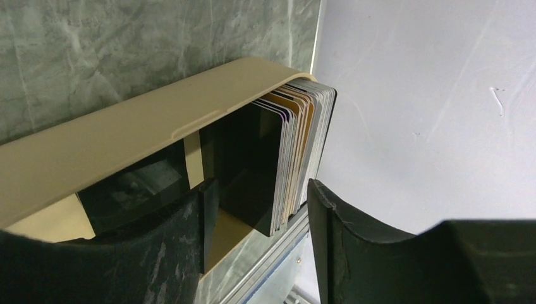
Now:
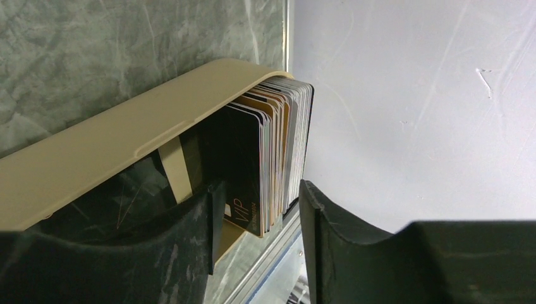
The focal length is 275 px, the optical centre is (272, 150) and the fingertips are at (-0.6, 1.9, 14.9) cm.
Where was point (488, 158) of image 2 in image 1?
[495, 174]
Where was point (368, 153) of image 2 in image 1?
[378, 162]
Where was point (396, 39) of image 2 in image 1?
[417, 54]
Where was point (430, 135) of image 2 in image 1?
[440, 147]
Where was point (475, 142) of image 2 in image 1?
[483, 157]
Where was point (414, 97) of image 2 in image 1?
[429, 110]
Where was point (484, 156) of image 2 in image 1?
[491, 171]
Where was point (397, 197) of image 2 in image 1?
[402, 208]
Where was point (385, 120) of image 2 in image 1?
[398, 130]
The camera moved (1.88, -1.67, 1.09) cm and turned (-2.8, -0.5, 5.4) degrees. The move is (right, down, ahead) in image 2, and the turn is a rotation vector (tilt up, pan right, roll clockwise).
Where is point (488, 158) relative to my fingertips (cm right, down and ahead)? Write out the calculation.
In image 1: (495, 174)
Lens distortion: small
Corrected for the turn = (495, 174) rotated by (2.8, 0.5, -5.4) degrees = (499, 139)
Disparity in y = 139 − 158 = -19 px
Pixels from centre = 139 − 150 = -11 px
Depth = (focal length × move down − pixels from centre × move ahead) ÷ disparity = (275 × (-1.67) − (-11) × 1.09) ÷ (-19) = (-459.25 − (-11.99)) ÷ (-19) = -447.26 ÷ (-19) = 23.5 cm
Right of the camera ≈ 18.7 cm
Down from the camera ≈ 0.7 cm
From the fingertips = (right, down, depth) − fingertips = (18.7, 0.7, 23.5) − (-0.6, 1.9, 14.9) = (19.3, -1.2, 8.6) cm
If I closed now, would that point be between the fingertips? no
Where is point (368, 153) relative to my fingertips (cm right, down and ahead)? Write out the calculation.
In image 1: (378, 162)
Lens distortion: small
Corrected for the turn = (378, 162) rotated by (2.8, 0.5, -5.4) degrees = (381, 138)
Disparity in y = 138 − 153 = -15 px
Pixels from centre = 138 − 150 = -12 px
Depth = (focal length × move down − pixels from centre × move ahead) ÷ disparity = (275 × (-1.67) − (-12) × 1.09) ÷ (-15) = (-459.25 − (-13.08)) ÷ (-15) = -446.17 ÷ (-15) = 29.7 cm
Right of the camera = (x − centre x) × depth ÷ focal length = (368 − 272) × 29.7 ÷ 275 = 10.4 cm
Down from the camera = (y − centre y) × depth ÷ focal length = (153 − 150) × 29.7 ÷ 275 = 0.3 cm
From the fingertips = (right, down, depth) − fingertips = (10.4, 0.3, 29.7) − (-0.6, 1.9, 14.9) = (11.0, -1.6, 14.8) cm
If I closed now, would that point be between the fingertips? no
